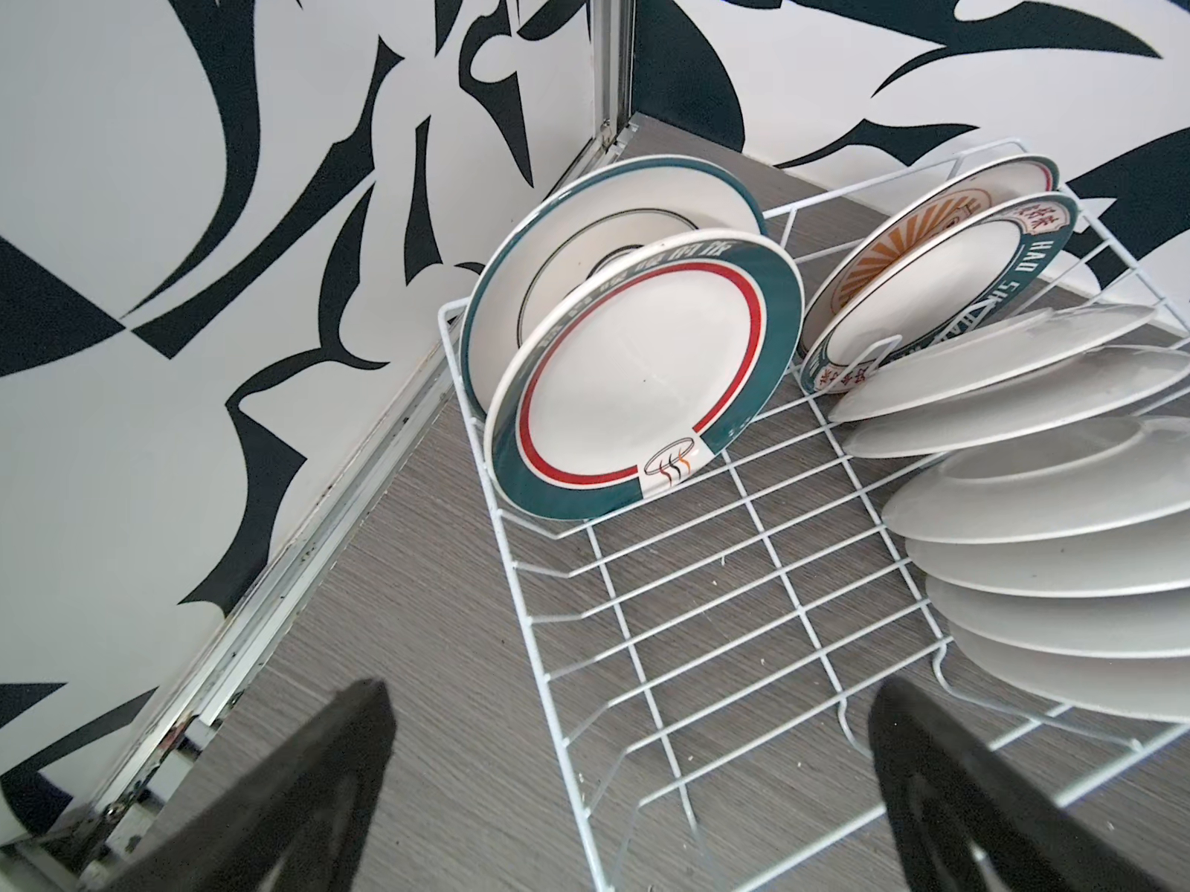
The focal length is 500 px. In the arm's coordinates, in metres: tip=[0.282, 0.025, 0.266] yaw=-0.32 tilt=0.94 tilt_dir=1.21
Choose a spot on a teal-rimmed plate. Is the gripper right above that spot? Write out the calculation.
Teal-rimmed plate: pixel (634, 387)
Going straight down, the gripper lands at: (599, 702)
Error right in the picture ~ 0.017 m
Error up in the picture ~ 0.159 m
Picture right, in the arm's axes = (cos(yaw), sin(yaw)) = (cos(-0.32), sin(-0.32)) = (0.949, -0.315)
Picture up, in the arm's axes = (-sin(yaw), cos(yaw)) = (0.315, 0.949)
Move = error right * picture right + error up * picture up = 0.017 * (0.949, -0.315) + 0.159 * (0.315, 0.949) = (0.066, 0.146) m
New position = tip + move = (0.282, 0.025) + (0.066, 0.146) = (0.348, 0.171) m
Distance to move = sqrt(0.066**2 + 0.146**2) = 0.160 m
Lined up (within 0.02 m)? 0.160 >= 0.02, so no
